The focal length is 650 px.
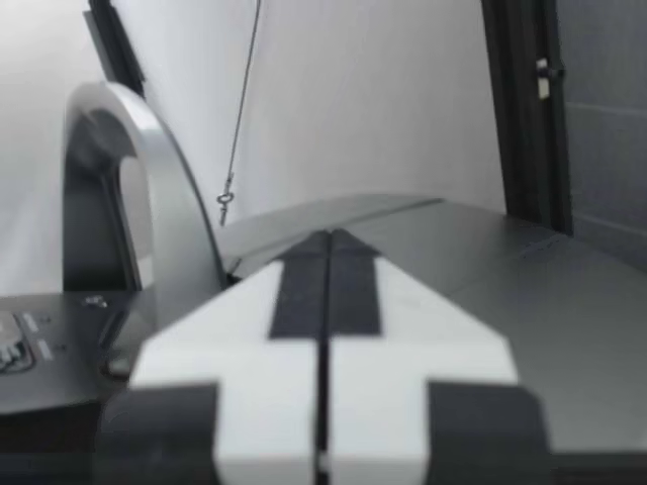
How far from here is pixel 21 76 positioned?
0.745 m

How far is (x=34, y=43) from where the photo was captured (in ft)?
2.392

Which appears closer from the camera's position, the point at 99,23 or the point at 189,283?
the point at 189,283

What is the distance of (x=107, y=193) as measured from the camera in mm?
207

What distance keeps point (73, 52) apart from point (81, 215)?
0.605 m

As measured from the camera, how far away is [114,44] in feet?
2.279

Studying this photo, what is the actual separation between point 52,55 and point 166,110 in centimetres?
17.4

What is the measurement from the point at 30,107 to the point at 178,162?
715mm

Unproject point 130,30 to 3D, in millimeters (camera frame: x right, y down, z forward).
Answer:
(-197, -230, 669)

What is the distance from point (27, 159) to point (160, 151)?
2.414ft

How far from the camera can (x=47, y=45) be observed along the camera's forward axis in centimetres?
73.1

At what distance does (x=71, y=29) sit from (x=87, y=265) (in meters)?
0.601

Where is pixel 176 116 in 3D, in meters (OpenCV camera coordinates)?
(-0.149, -0.140, 0.664)

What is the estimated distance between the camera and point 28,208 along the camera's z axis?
81.8 cm

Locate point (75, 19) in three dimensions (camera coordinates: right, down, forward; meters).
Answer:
(-0.274, -0.260, 0.718)

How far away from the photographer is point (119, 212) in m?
0.211

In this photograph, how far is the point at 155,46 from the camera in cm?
64.1

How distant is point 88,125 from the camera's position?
0.187 m

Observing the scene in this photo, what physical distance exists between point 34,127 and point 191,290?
28.77 inches

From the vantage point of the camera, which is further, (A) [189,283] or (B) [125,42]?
(B) [125,42]
